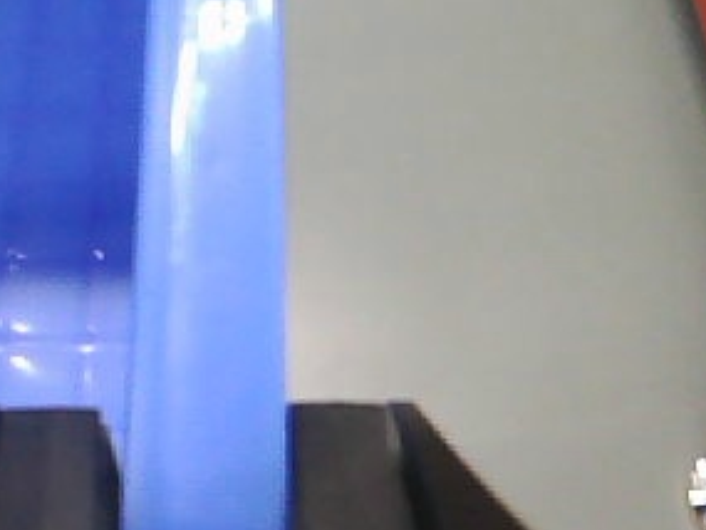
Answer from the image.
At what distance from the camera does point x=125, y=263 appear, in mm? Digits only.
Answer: 306
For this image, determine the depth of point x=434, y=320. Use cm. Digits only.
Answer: 106.6
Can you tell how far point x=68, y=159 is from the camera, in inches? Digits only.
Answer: 11.9
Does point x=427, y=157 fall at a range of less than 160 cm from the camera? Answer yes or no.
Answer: yes
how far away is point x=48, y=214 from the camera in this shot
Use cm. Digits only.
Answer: 30.4
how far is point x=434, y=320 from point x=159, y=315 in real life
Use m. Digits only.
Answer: 0.959
